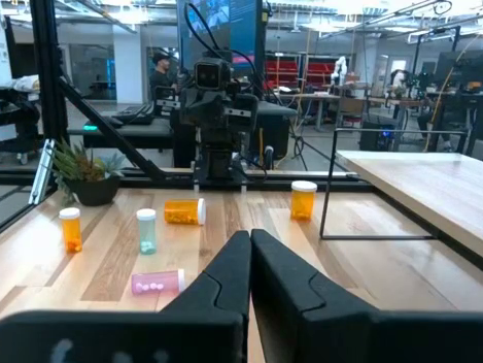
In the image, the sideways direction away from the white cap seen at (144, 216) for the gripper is right.
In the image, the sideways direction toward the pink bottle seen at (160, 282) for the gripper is left.
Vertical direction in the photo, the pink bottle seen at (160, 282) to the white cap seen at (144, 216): up.
